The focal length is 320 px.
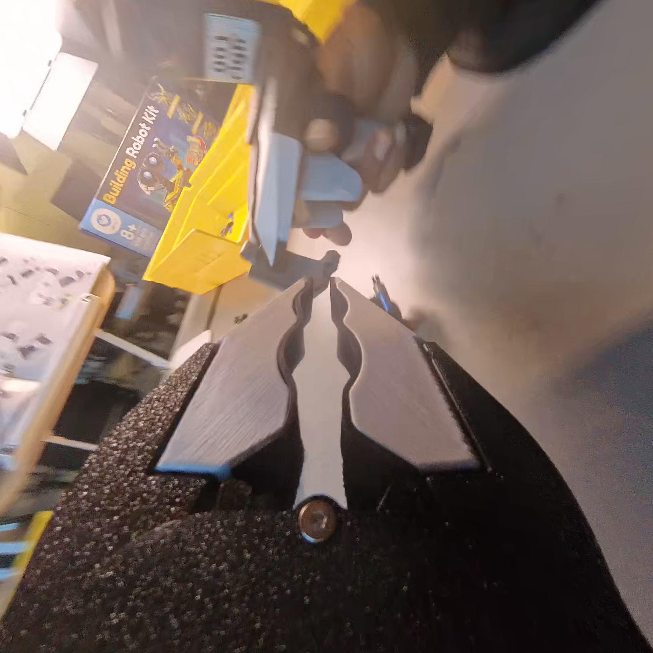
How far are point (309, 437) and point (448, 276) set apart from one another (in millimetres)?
154

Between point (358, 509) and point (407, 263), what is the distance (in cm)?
16.3

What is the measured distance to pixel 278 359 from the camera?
0.091 metres

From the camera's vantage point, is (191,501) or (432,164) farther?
(432,164)

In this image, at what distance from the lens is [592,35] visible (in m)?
0.181

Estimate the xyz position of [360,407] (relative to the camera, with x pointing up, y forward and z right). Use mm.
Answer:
(-19, 77, 8)

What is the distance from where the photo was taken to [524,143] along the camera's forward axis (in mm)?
193

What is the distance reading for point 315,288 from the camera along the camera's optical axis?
0.528ft

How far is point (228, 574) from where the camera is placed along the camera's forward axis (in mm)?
47

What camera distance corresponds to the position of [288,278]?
0.527ft

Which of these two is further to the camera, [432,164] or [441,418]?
[432,164]

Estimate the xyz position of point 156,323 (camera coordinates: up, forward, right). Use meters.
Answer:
(0.022, 2.036, -1.070)

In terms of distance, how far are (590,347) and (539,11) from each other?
0.213 metres

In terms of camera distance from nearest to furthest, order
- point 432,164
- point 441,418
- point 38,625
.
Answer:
point 38,625 → point 441,418 → point 432,164

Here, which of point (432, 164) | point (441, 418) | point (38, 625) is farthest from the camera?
point (432, 164)

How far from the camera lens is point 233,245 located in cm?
39.9

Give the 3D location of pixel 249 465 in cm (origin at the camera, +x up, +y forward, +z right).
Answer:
(-2.8, 6.6, -1.5)

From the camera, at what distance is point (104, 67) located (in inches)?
22.80

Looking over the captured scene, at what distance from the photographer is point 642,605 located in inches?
4.11

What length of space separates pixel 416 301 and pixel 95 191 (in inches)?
25.97

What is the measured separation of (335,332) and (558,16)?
0.814ft

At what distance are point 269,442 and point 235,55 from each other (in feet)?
0.813
